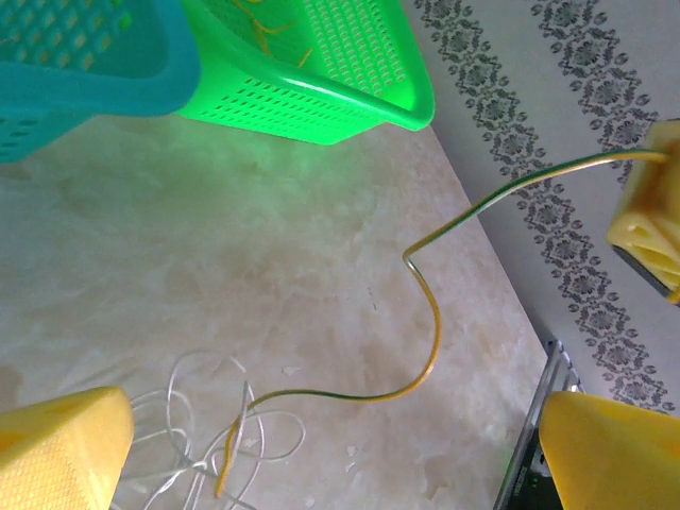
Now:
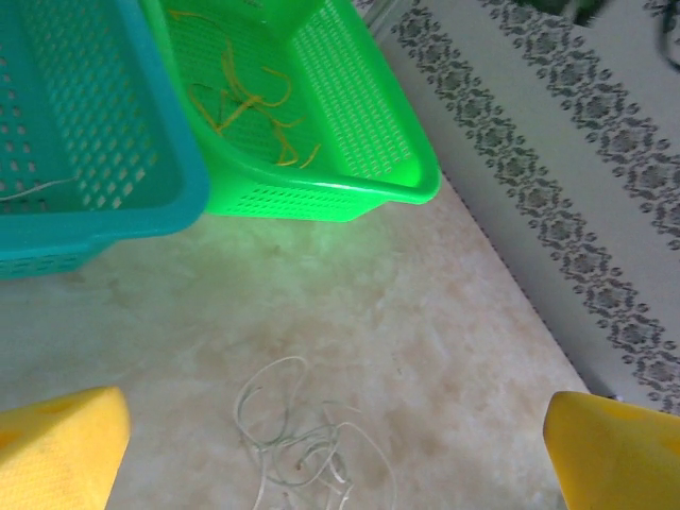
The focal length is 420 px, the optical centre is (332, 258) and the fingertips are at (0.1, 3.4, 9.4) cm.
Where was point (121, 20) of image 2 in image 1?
out of view
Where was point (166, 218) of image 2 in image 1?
[149, 94]
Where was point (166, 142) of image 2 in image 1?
[143, 1]
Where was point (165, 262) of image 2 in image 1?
[128, 166]
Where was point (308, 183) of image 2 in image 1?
[306, 85]
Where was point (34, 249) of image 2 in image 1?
out of view
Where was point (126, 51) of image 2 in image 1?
out of view
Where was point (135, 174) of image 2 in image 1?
[97, 42]
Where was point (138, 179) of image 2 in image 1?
[102, 48]
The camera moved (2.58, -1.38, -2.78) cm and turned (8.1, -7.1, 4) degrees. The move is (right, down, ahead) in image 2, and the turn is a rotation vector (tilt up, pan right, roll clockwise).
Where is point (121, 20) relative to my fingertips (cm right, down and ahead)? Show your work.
Same point in image 1: out of view, so can't triangulate
Depth by eye ~ 23.1 cm
Right of the camera ~ -11.8 cm
Down from the camera ~ -13.3 cm
Offset = (right, down, depth) - fingertips = (-11.8, -13.3, 23.1) - (0.1, 3.4, 9.4) = (-11.9, -16.7, 13.7) cm
If I closed now, would that point be between the fingertips? no
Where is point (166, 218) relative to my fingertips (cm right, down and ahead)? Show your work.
Same point in image 1: (149, 94)
Lens distortion: small
Without the rotation = (149, 94) rotated by (-8.1, 7.1, -4) degrees = (206, 175)
Parallax in y = 175 - 218 = -43 px
Pixels from centre = 175 - 258 = -83 px
Depth = (focal length * move down - pixels from centre * move ahead) / parallax = (420 * (-1.38) - (-83) * (-2.78)) / (-43) = (-579.6 - 230.74) / (-43) = -810.34 / (-43) = 18.8 cm
Right of the camera = (x - centre x) * depth / focal length = (166 - 332) * 18.8 / 420 = -7.4 cm
Down from the camera = (y - centre y) * depth / focal length = (218 - 258) * 18.8 / 420 = -1.8 cm
Offset = (right, down, depth) - fingertips = (-7.4, -1.8, 18.8) - (0.1, 3.4, 9.4) = (-7.5, -5.2, 9.4) cm
If I closed now, would that point be between the fingertips? no
